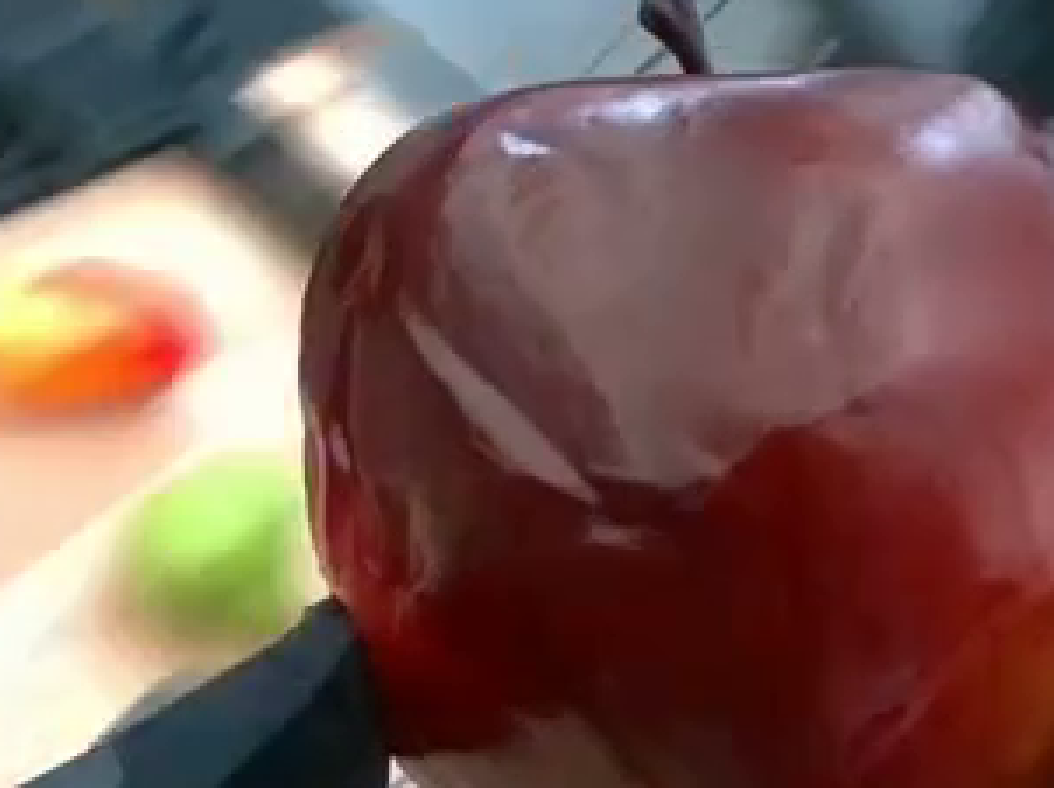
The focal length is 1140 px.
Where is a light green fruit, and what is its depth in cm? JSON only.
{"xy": [211, 544], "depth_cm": 47.2}
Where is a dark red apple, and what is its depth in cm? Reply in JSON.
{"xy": [733, 394], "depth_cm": 7.9}
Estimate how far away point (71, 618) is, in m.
0.480
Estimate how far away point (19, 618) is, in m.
0.468
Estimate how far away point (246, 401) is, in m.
0.604
